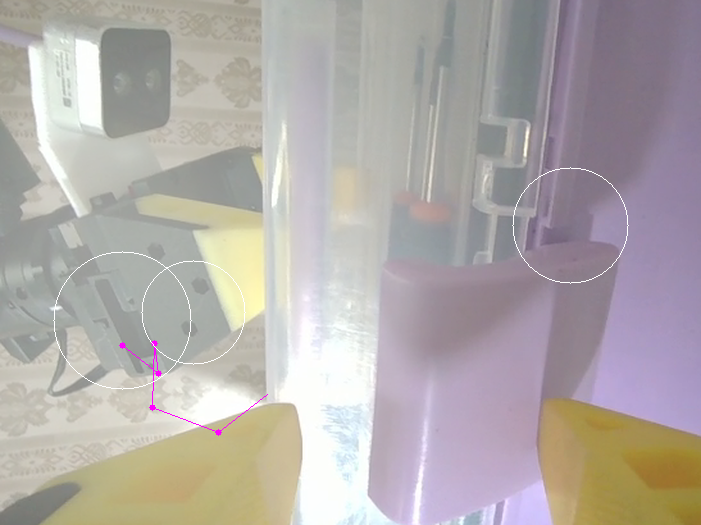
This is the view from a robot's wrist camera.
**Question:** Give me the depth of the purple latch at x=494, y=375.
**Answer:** ~3 in.

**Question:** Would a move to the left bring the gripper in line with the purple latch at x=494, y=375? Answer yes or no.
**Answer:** No.

